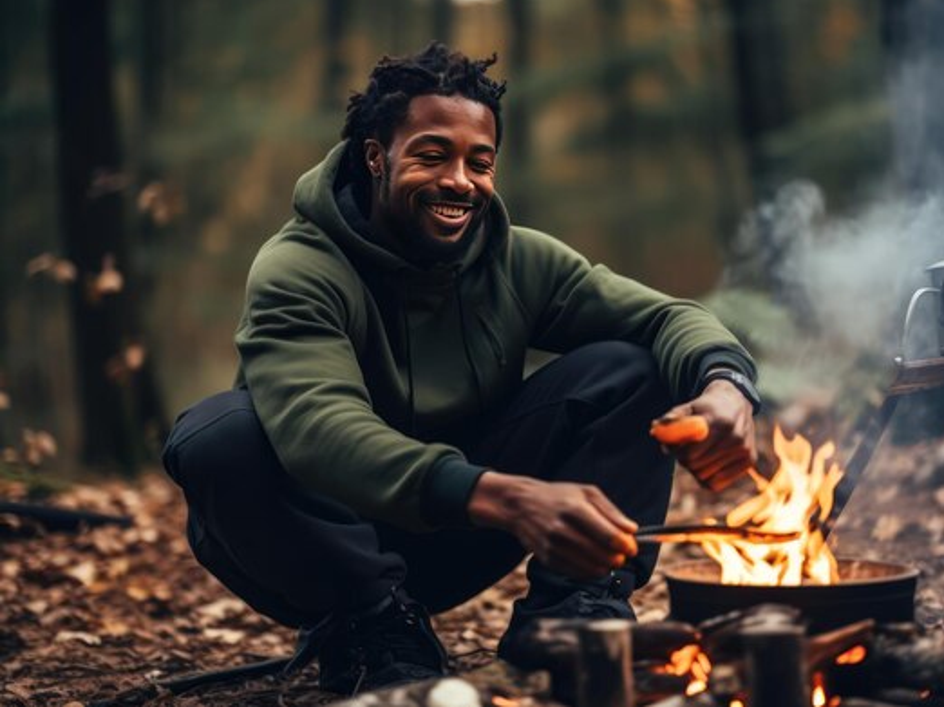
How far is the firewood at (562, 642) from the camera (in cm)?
231.6
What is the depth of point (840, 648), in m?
2.299
